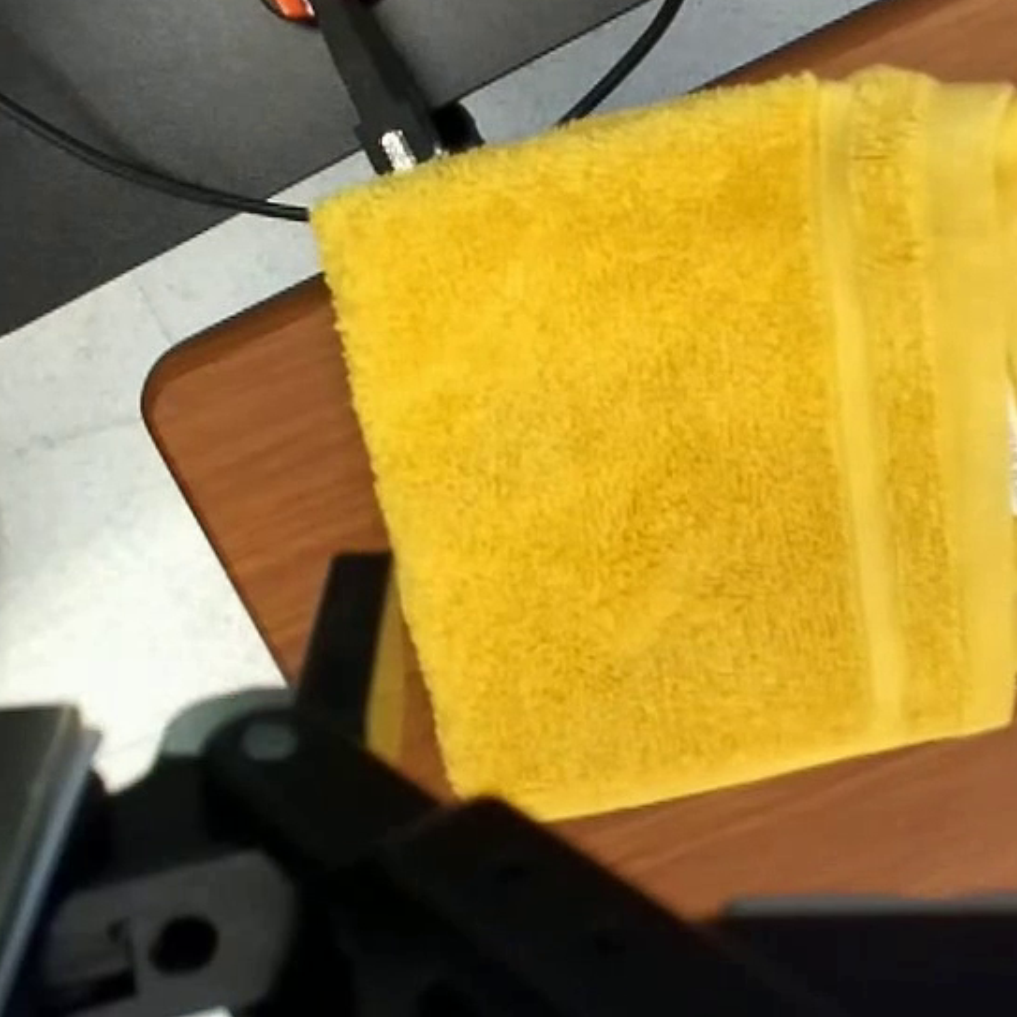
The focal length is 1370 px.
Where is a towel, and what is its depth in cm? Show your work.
Location: (650, 457)
Endpoints: (664, 103), (806, 768)
Size in pixels = √((806 − 664)² + (768 − 103)²) = 680 px
True size ≈ 16.9 cm
Distance = focal length × true size / size in pixels = 1370 × 16.9 / 680 = 34.0 cm
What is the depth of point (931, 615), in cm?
33.7
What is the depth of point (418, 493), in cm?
33.9
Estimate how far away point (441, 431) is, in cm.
33.5
